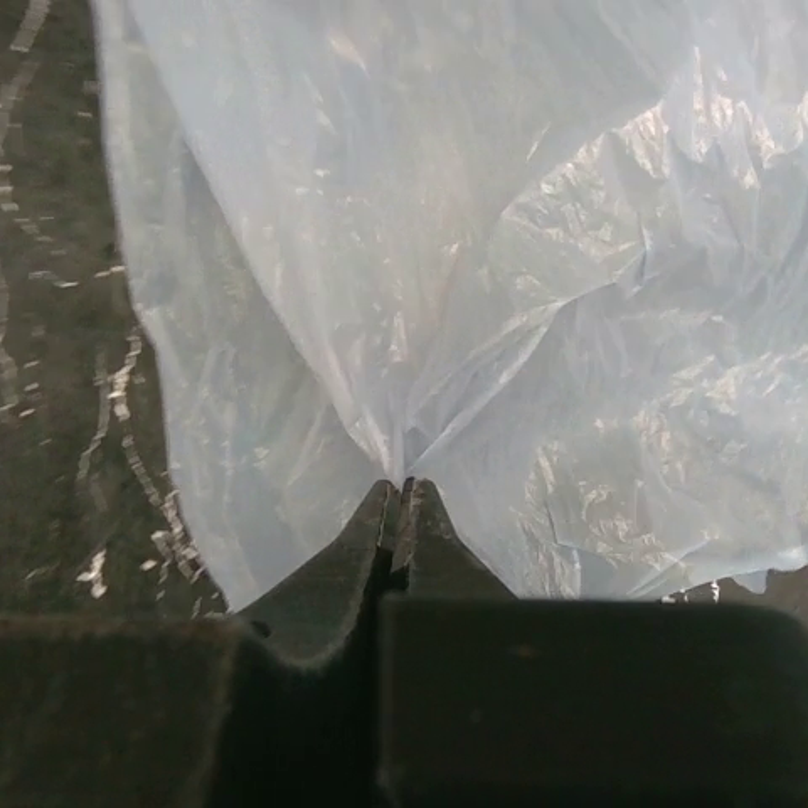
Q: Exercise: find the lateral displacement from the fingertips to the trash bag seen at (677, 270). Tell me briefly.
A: Looks like 81 millimetres to the right.
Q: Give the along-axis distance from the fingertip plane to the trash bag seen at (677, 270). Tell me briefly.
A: 91 millimetres in the pointing direction.
